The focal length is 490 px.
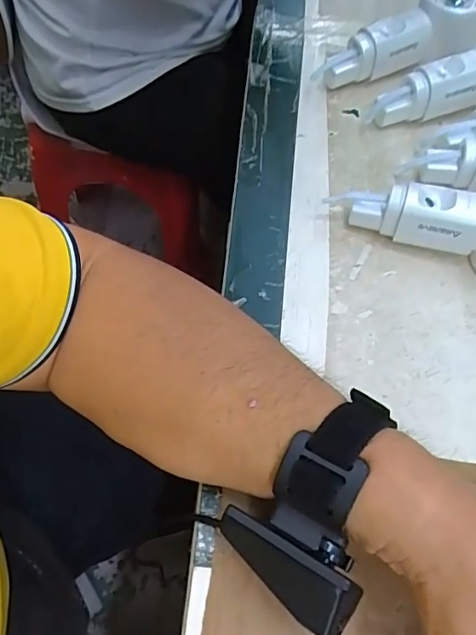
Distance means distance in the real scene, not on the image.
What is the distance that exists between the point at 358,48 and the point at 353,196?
0.15 m

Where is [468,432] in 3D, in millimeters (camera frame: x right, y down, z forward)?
(142, 71, 303)

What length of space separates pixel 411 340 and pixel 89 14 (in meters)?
0.56

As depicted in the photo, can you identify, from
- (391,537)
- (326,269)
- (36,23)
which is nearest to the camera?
(391,537)

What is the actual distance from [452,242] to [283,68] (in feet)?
0.78

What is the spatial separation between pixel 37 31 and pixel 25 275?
53.0 centimetres

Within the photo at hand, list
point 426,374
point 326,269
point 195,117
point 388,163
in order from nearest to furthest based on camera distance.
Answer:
point 426,374 → point 326,269 → point 388,163 → point 195,117

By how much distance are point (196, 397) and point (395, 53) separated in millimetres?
362

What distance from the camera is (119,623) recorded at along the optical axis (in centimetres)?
85.5

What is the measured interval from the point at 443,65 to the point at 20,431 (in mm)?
461

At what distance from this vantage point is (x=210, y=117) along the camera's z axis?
740 millimetres

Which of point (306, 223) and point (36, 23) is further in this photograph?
point (36, 23)

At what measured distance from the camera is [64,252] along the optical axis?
26.6cm

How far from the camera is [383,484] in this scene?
7.84 inches

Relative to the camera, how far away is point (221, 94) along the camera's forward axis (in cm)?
70.8

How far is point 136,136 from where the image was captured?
739mm

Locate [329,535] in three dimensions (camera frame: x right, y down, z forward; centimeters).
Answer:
(4.1, 9.9, 21.9)

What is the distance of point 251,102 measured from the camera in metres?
0.44

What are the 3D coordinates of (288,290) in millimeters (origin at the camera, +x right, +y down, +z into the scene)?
(35, -18, 347)

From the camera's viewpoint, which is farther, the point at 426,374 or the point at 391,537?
the point at 426,374

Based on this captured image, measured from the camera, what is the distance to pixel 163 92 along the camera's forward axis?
65.1 cm

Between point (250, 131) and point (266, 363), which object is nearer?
point (266, 363)

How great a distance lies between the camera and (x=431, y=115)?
415 millimetres
